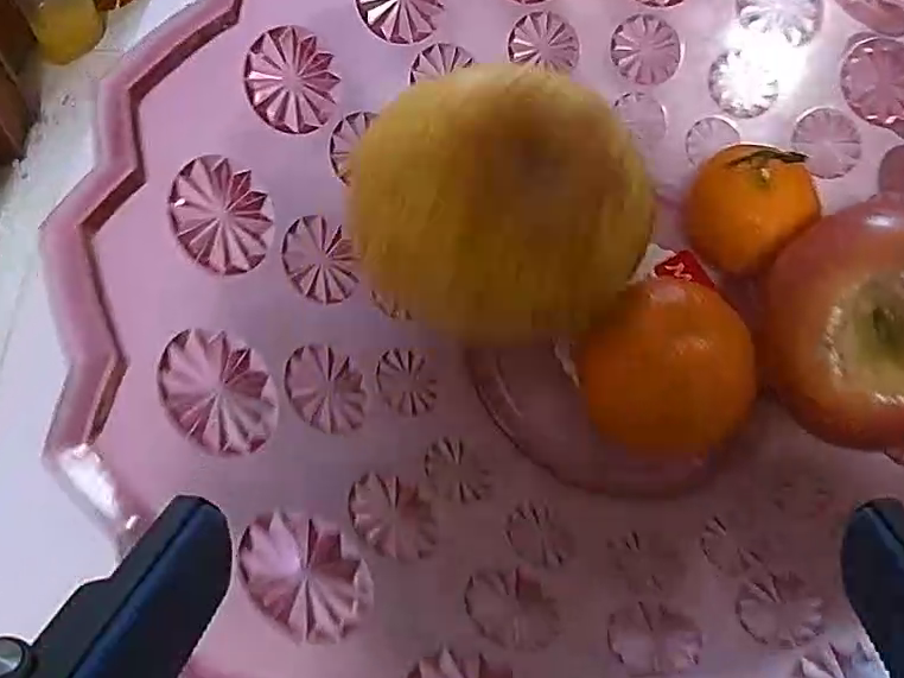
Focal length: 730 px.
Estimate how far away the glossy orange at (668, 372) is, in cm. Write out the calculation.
Physical size ≈ 4.5 cm
Opposite edges: (597, 430), (741, 314)
Size in the image = √((741 - 597)² + (430 - 314)²) = 185 px
Depth = focal length × physical size / size in the image = 730 × 4.5 / 185 = 17.8 cm
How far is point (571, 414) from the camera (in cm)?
19.8
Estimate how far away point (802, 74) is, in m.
0.222
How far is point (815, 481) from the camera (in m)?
0.189
